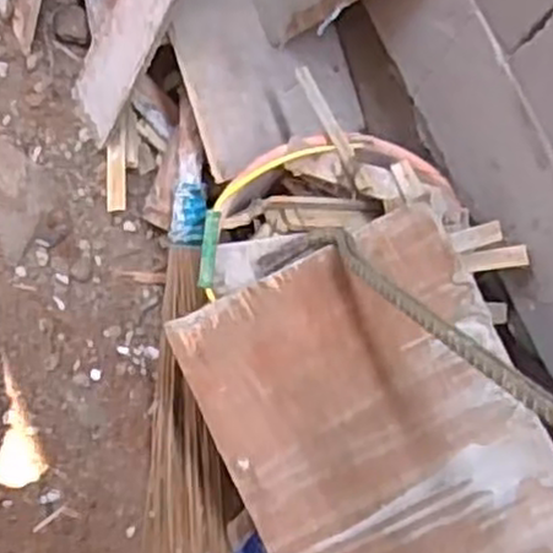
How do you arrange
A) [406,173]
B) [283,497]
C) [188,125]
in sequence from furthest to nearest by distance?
1. [188,125]
2. [406,173]
3. [283,497]

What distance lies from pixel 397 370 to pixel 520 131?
0.896ft

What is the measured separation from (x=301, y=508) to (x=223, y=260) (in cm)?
28.4

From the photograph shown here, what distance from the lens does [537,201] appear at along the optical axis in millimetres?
938

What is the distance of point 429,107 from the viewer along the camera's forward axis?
1.062 m

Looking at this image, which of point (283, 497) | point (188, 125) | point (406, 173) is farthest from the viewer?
point (188, 125)

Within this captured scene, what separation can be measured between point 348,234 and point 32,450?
584 mm

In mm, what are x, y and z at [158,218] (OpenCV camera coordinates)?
(-167, -81, 1185)

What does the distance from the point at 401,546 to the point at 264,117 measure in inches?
22.22

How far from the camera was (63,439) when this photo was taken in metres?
1.179

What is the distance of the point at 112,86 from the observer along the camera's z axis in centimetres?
113.4

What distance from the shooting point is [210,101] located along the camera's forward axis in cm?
106.4

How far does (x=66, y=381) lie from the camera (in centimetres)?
118.7

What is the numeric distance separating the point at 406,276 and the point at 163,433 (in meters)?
0.460

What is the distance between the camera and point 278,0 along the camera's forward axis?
1094 mm

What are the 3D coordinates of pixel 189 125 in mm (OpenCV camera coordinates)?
(-117, -198, 1123)

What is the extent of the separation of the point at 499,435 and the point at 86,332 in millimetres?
596

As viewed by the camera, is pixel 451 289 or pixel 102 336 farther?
pixel 102 336

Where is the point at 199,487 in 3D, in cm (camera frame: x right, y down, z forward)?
(-11.2, 30.8, 120.0)

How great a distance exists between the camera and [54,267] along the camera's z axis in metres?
1.219

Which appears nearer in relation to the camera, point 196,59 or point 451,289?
point 451,289

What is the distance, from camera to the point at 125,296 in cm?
123.2

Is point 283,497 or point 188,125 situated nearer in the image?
point 283,497
